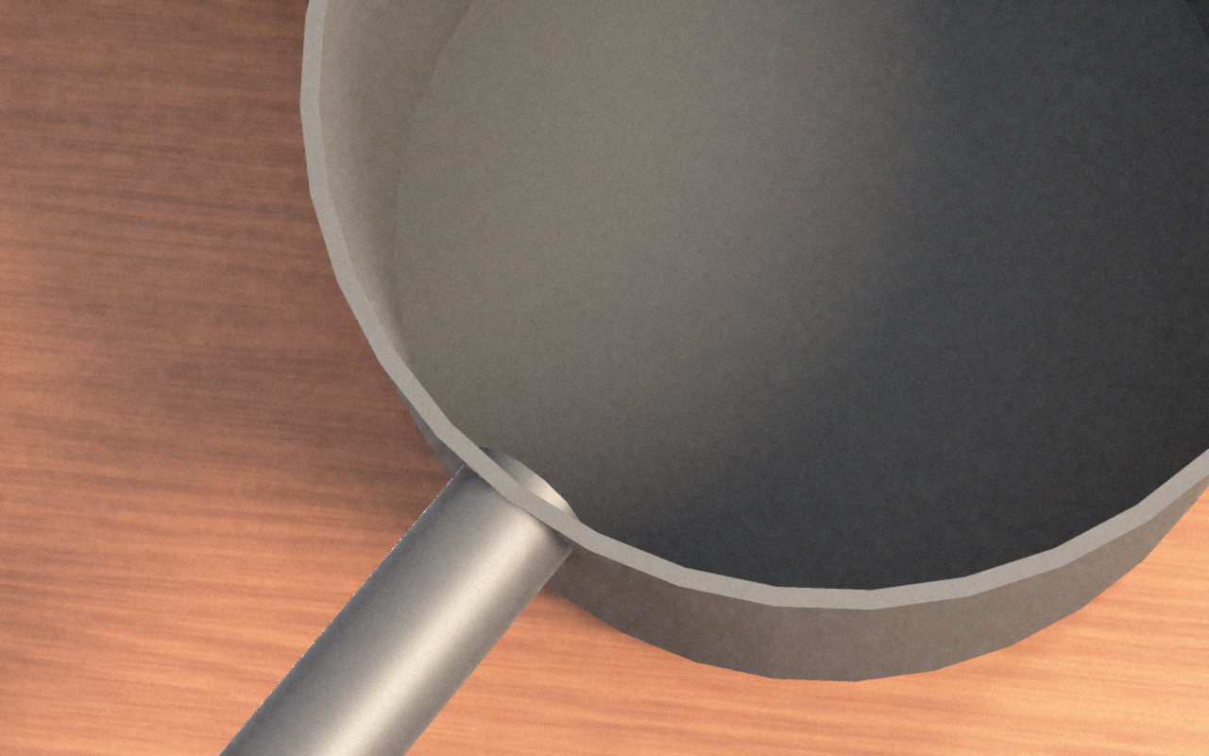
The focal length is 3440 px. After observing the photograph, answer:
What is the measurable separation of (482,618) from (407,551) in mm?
15

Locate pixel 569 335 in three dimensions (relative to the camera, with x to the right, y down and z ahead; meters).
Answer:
(-0.006, -0.008, 0.625)

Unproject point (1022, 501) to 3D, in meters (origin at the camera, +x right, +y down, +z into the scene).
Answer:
(0.075, 0.022, 0.615)

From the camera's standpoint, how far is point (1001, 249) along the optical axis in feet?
2.05

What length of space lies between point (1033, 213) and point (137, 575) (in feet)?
0.58

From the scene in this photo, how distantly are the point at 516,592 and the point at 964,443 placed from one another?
0.12 meters

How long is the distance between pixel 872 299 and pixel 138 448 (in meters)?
0.14

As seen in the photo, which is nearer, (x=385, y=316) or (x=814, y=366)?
(x=385, y=316)

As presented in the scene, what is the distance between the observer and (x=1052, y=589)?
1.798ft

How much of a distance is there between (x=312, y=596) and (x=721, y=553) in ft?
0.24

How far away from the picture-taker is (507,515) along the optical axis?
526mm

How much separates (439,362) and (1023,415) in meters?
0.11

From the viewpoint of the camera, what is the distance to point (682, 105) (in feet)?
2.08

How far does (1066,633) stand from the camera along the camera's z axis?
613mm

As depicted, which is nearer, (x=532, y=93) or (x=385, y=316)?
(x=385, y=316)

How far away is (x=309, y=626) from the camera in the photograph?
2.032 ft

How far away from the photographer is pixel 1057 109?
631 millimetres

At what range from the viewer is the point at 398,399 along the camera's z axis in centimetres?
62.8

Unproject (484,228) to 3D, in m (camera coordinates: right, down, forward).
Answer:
(-0.022, -0.027, 0.631)

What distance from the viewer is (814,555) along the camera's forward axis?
614mm
